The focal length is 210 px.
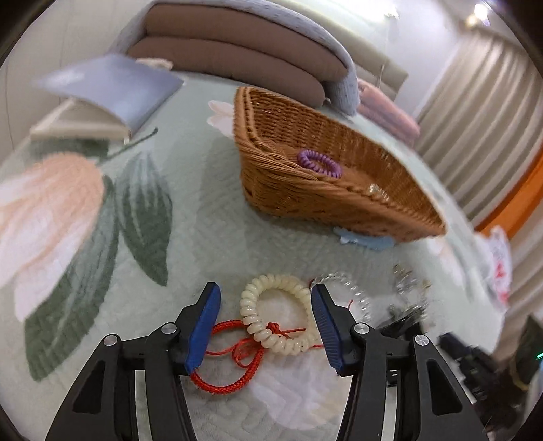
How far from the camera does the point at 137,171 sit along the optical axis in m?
0.157

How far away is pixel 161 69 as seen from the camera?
0.990 feet

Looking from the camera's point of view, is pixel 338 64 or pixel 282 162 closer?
pixel 282 162

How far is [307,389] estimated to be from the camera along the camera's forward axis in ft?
0.324

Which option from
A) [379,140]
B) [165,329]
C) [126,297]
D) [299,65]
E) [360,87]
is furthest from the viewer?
[360,87]

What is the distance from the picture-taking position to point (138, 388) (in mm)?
66

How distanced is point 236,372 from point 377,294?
0.483ft

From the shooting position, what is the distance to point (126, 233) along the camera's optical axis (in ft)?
0.395

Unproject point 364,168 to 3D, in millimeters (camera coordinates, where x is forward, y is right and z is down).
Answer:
(325, 157, -89)

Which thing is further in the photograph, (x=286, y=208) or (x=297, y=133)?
(x=297, y=133)

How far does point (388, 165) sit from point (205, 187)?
305mm

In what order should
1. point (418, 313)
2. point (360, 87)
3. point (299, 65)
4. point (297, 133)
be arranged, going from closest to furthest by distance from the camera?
point (418, 313) < point (297, 133) < point (299, 65) < point (360, 87)

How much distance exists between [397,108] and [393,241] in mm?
1423

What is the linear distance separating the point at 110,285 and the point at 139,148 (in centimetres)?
14.5

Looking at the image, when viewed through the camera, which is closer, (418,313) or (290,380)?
(290,380)

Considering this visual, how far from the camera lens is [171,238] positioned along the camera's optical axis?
133 mm

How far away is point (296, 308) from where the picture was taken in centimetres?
13.6

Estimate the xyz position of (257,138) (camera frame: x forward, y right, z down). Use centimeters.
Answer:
(12.2, -0.9, -5.0)

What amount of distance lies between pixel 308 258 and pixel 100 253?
15.8 centimetres

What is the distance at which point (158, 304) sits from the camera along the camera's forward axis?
0.103 metres

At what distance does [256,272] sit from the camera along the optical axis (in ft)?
0.471

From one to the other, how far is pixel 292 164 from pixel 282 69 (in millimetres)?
555

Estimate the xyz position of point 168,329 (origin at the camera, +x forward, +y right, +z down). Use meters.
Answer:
(0.069, -0.042, 0.043)
